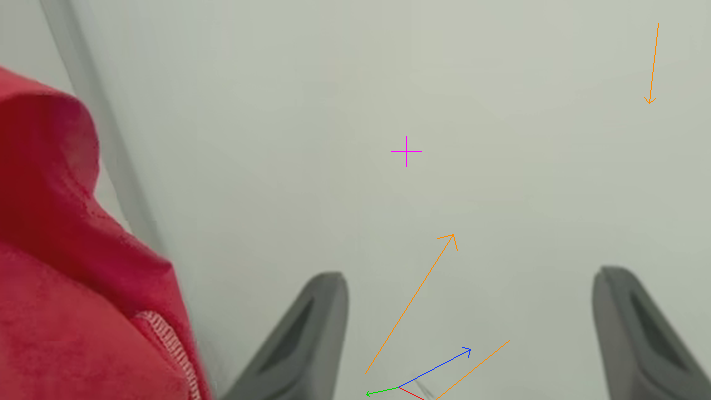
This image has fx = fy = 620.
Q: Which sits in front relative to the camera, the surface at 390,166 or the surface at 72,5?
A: surface at 390,166
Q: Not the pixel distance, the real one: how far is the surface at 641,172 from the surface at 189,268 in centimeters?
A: 56.3
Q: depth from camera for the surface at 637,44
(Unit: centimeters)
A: 43.9
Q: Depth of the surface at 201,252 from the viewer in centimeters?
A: 79.3
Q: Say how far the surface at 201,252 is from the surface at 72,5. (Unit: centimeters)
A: 30.5
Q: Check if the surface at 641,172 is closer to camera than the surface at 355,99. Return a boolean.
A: true
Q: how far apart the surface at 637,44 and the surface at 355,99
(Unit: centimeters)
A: 25.4
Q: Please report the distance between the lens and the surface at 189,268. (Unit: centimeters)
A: 81.5
